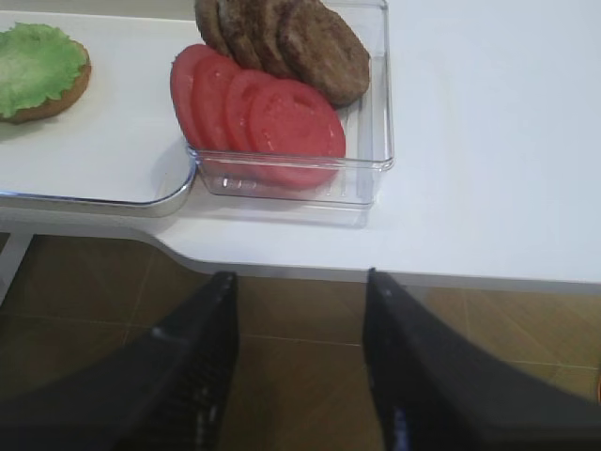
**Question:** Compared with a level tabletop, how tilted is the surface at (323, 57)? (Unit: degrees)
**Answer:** Roughly 36 deg

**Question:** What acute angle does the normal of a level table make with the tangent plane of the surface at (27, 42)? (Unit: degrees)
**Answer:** Roughly 85 deg

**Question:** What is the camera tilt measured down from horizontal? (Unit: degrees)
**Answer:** Roughly 56 deg

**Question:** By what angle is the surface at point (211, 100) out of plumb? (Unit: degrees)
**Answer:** Roughly 43 deg

